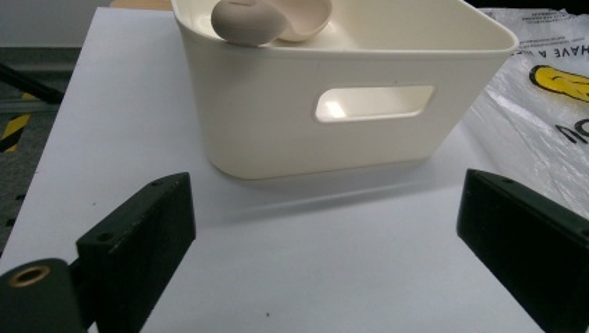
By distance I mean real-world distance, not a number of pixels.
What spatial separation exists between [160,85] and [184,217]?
20.8 centimetres

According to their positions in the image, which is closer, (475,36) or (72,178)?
(72,178)

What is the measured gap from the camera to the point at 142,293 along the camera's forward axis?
0.07m

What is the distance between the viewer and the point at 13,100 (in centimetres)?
105.0

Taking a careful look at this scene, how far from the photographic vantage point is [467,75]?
17.0 cm

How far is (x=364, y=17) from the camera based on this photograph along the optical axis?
339mm

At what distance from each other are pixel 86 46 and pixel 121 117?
0.373ft

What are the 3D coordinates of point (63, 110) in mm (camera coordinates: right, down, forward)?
(-171, -42, 221)

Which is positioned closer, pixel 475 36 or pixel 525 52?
pixel 475 36

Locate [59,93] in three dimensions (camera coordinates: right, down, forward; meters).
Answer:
(-0.837, -0.260, 1.060)

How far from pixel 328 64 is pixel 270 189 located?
0.309 feet

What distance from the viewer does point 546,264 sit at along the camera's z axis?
2.57 inches

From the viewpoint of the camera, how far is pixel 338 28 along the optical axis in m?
0.38

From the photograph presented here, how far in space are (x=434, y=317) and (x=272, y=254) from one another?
0.09m

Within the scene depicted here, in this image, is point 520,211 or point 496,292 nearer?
point 520,211

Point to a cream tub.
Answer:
(347, 111)

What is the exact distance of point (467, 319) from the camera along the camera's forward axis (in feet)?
0.52

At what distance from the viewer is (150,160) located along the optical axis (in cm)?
20.3
